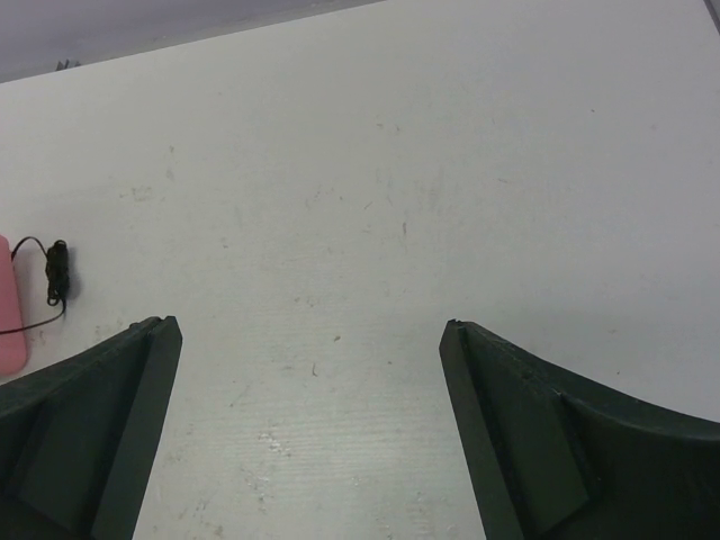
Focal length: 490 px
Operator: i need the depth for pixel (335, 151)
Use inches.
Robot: 17.2 in
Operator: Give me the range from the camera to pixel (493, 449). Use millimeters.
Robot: 112 mm
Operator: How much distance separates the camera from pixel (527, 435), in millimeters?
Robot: 95 mm
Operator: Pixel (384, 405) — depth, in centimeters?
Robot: 33.3 cm
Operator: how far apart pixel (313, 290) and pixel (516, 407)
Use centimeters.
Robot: 29.0 cm
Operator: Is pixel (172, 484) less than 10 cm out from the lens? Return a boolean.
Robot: False
